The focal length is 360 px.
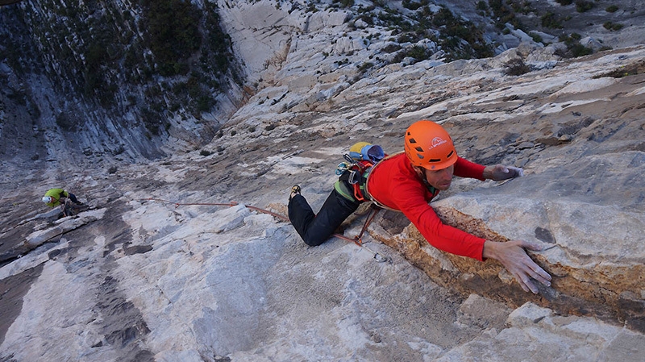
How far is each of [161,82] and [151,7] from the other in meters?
4.67

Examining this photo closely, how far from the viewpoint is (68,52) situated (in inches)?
993

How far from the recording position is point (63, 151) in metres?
21.4

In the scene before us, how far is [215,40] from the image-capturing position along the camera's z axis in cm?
2189

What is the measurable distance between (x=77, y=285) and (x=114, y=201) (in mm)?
6139

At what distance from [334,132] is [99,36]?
22726 mm

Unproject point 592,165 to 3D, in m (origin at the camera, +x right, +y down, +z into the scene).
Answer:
(2.16, -0.12, 2.90)

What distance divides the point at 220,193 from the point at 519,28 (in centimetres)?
2183

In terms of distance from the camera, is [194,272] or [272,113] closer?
[194,272]

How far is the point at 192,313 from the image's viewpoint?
308cm

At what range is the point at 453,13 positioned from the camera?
2136 centimetres

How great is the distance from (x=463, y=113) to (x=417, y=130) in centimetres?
492

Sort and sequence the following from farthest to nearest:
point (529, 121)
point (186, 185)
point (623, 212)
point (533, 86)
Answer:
point (186, 185)
point (533, 86)
point (529, 121)
point (623, 212)

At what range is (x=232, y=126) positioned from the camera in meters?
18.3

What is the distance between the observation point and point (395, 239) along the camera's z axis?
328 centimetres

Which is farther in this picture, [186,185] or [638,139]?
[186,185]

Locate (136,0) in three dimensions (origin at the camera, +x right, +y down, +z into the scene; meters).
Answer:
(-11.91, -11.57, 23.19)

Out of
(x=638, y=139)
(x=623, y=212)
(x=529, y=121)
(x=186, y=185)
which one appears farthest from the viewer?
(x=186, y=185)

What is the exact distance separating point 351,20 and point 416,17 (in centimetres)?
508

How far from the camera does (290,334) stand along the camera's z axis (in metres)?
2.77

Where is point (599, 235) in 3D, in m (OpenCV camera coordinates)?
(1.65, 0.32, 2.16)

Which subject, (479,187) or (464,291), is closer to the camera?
(464,291)

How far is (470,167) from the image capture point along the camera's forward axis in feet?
10.9
